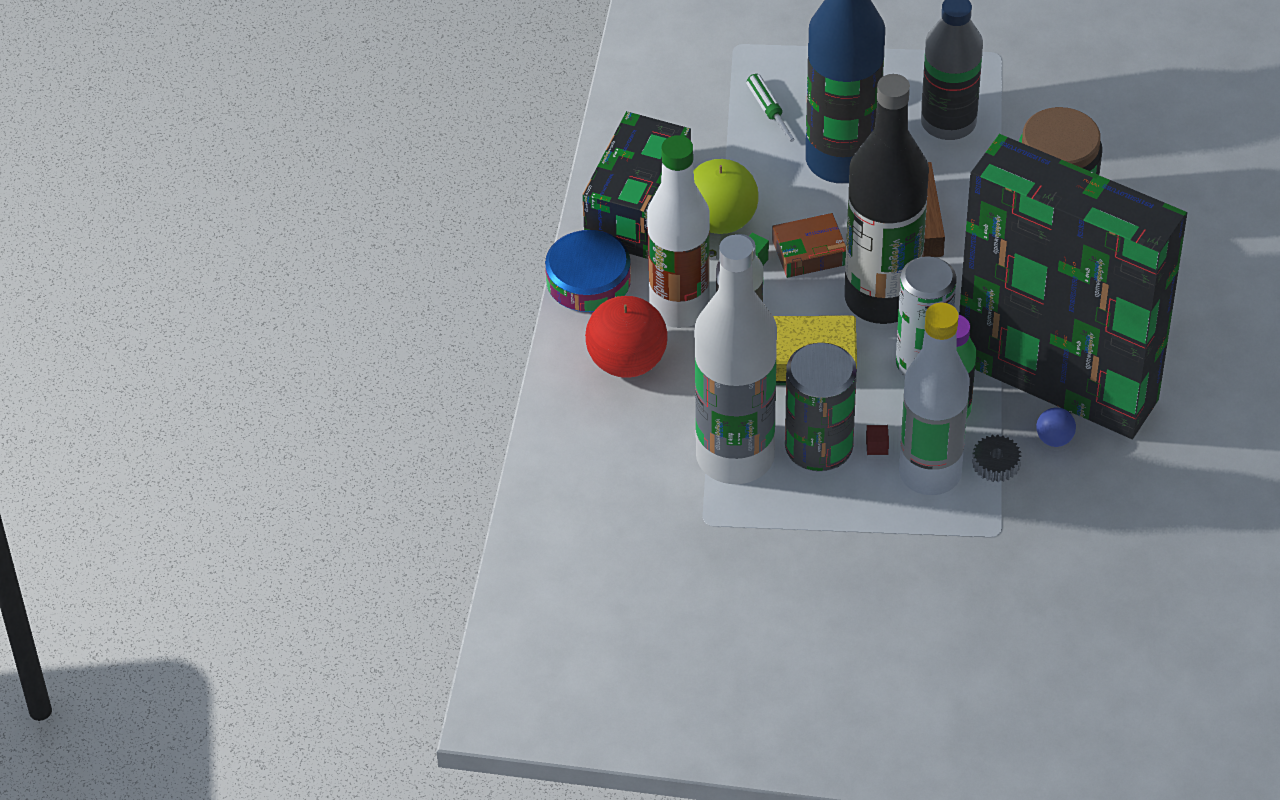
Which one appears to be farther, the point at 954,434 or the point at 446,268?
the point at 446,268

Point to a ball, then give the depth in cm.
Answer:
(1056, 427), 339.3 cm

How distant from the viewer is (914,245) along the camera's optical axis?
344.4 cm

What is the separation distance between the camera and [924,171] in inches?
133.28

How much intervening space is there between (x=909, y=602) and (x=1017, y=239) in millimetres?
352

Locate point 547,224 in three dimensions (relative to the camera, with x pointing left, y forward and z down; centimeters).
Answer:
(12.5, 479.3, -23.7)

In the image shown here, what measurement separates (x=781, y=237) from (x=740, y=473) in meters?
0.296

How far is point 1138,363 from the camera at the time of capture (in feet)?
10.946

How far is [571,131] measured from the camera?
16.074ft

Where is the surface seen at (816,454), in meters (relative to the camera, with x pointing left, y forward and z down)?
(-0.168, 3.381, 0.052)

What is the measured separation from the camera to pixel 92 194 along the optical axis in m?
4.843

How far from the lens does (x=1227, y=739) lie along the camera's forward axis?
10.528ft

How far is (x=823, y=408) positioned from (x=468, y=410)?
4.359ft

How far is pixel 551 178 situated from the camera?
4.845 m

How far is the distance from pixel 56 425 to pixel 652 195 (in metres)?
1.326

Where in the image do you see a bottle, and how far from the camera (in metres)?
(678,239), 3.420 metres

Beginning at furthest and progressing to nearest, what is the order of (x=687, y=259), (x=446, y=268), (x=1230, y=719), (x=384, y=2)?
(x=384, y=2) → (x=446, y=268) → (x=687, y=259) → (x=1230, y=719)

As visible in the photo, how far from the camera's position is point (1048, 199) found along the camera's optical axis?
3.251 metres

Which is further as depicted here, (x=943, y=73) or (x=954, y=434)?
(x=943, y=73)
